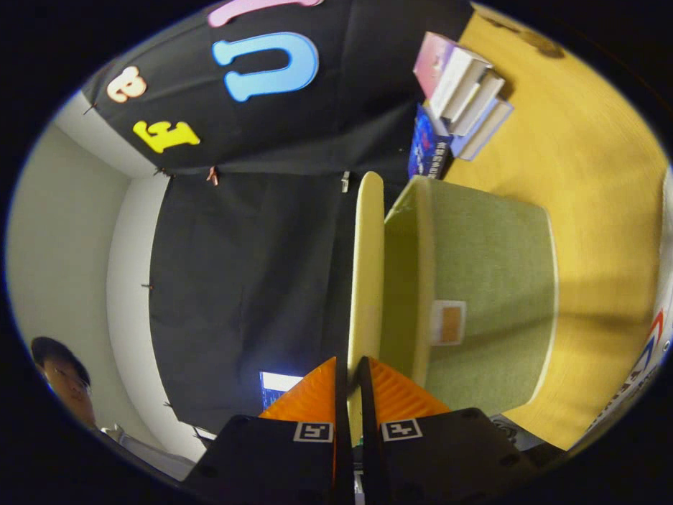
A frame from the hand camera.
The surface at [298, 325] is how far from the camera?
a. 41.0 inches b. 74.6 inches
a
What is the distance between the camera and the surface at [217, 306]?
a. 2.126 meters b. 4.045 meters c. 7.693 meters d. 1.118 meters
d
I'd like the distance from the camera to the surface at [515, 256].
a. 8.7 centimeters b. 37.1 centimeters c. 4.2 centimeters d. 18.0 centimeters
d
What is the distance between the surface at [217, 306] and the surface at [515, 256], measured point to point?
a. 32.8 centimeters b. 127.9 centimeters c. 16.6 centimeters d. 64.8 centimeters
b
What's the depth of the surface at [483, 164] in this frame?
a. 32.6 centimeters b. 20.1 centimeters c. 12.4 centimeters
a
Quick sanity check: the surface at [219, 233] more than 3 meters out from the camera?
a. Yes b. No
b
